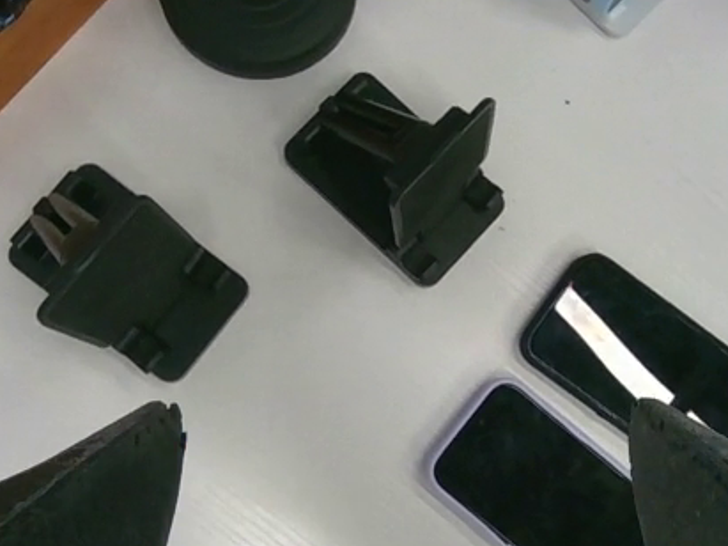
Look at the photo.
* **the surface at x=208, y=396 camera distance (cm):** 42
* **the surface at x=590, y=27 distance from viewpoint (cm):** 46
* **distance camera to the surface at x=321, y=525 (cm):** 41
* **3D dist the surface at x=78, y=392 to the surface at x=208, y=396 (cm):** 7
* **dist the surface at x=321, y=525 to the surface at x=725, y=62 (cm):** 36
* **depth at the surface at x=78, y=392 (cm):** 42
